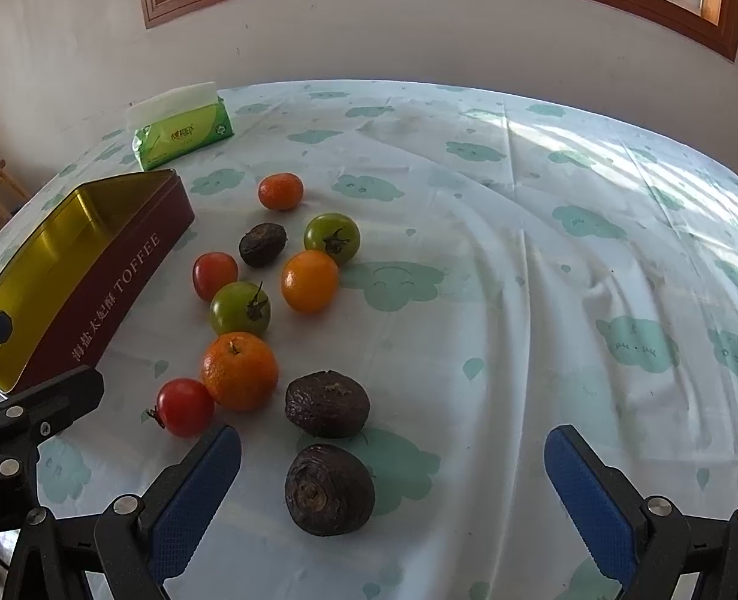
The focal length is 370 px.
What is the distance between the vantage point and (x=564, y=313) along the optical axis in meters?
0.21

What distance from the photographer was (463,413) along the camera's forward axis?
176 millimetres

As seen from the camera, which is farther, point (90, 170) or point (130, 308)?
point (90, 170)

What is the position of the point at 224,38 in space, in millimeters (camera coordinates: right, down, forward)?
(-398, -705, 756)

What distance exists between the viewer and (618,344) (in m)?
0.19

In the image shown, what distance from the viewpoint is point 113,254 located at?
219mm

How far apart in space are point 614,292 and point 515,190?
13.5cm

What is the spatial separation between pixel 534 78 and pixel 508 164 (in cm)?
50.8

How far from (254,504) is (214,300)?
4.45 inches

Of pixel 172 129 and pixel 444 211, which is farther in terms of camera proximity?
pixel 172 129

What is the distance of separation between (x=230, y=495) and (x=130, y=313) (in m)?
0.17

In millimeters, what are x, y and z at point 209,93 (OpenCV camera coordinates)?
(-213, -273, 401)

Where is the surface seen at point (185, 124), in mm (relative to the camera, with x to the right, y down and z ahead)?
(-239, -228, 397)

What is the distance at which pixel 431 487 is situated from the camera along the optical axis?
0.15m

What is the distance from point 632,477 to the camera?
0.14m

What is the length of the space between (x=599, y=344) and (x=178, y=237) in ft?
1.11

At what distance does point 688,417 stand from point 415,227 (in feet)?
0.78

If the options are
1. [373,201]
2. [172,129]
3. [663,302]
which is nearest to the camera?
[663,302]

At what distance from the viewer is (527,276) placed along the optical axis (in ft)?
0.77

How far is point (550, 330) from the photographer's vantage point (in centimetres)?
20.5

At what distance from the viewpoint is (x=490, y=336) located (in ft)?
0.68

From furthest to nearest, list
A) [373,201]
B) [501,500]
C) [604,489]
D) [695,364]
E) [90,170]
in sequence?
[90,170] > [373,201] > [695,364] > [501,500] > [604,489]

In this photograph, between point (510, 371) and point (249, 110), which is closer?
point (510, 371)
